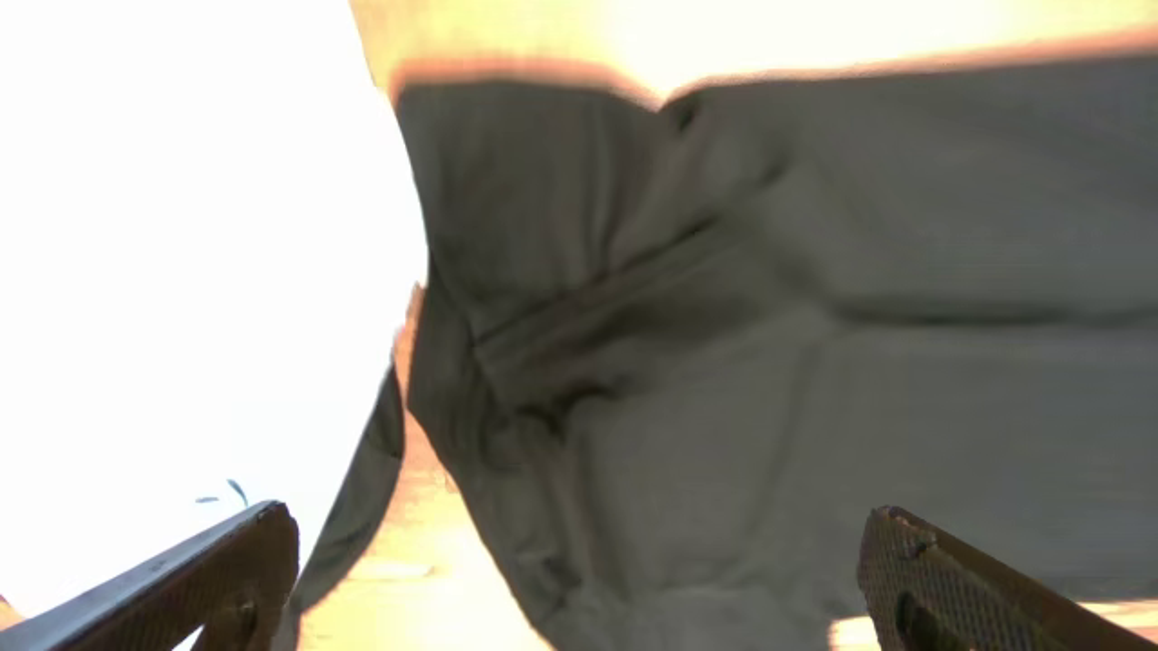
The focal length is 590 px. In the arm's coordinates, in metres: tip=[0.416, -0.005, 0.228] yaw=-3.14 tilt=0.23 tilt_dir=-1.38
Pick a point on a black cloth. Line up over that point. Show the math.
Black cloth: pixel (789, 304)
Going straight down, the gripper lands at: (598, 290)
Offset right in the image ≈ 0.104 m
Offset up in the image ≈ -0.005 m
Image right, in the arm's axes = (cos(yaw), sin(yaw)) = (cos(-3.14), sin(-3.14)) = (-1.000, -0.002)
Image up, in the arm's axes = (-sin(yaw), cos(yaw)) = (0.002, -1.000)
Move = offset right · image right + offset up · image up = 0.104 · (-1.000, -0.002) + (-0.005) · (0.002, -1.000) = (-0.104, 0.005) m
New position = tip + move = (0.416, -0.005) + (-0.104, 0.005) = (0.312, 0.000) m
Length of the move = √((-0.104)² + 0.005²) = 0.104 m
Lined up before the move (within 0.02 m)? 0.104 ≥ 0.02, so no
